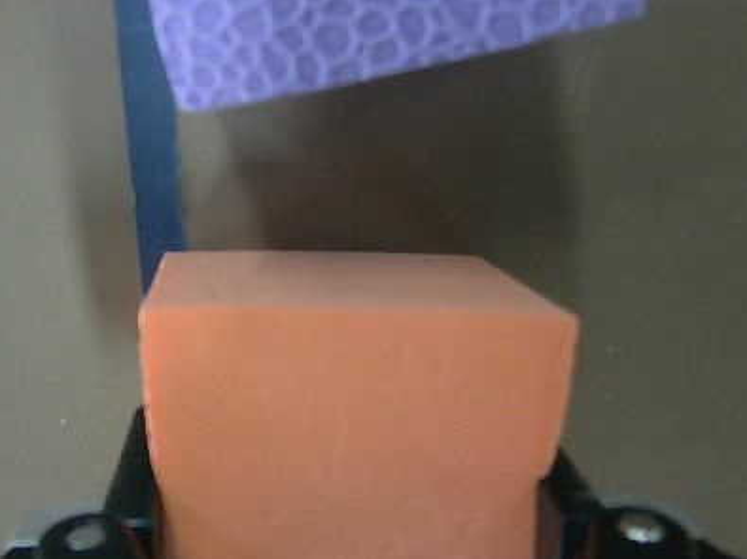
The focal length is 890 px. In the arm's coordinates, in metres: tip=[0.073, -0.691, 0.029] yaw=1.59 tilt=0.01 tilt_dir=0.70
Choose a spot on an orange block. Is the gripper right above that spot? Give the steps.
Orange block: at (352, 371)
Where the gripper would land: (336, 449)
Gap right in the picture ≈ 0.001 m
Gap up in the picture ≈ 0.026 m
Picture right, in the arm's axes = (cos(yaw), sin(yaw)) = (cos(1.59), sin(1.59)) = (-0.019, 1.000)
Picture up, in the arm's axes = (-sin(yaw), cos(yaw)) = (-1.000, -0.019)
Move = gap right × picture right + gap up × picture up = 0.001 × (-0.019, 1.000) + 0.026 × (-1.000, -0.019) = (-0.026, 0.001) m
New position = tip + move = (0.073, -0.691) + (-0.026, 0.001) = (0.047, -0.690) m
Distance to move = √((-0.026)² + 0.001²) = 0.026 m
Lined up (within 0.02 m)? 0.026 ≥ 0.02, so no
